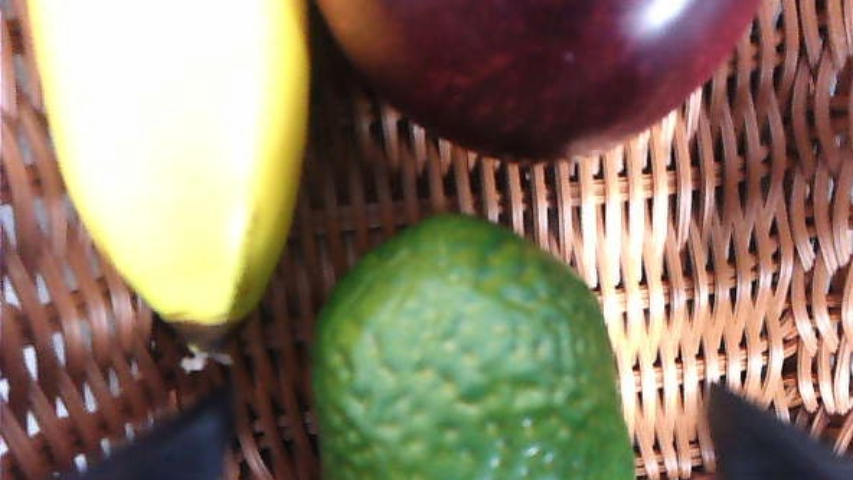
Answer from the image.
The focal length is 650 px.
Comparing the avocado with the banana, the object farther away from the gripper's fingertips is the banana.
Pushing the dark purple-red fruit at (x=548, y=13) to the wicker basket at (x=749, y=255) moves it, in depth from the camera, farther
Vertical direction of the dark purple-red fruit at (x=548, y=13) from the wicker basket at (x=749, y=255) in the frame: up
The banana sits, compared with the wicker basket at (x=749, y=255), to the left in the photo.
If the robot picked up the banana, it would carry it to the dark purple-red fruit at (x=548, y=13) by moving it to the right in the frame.
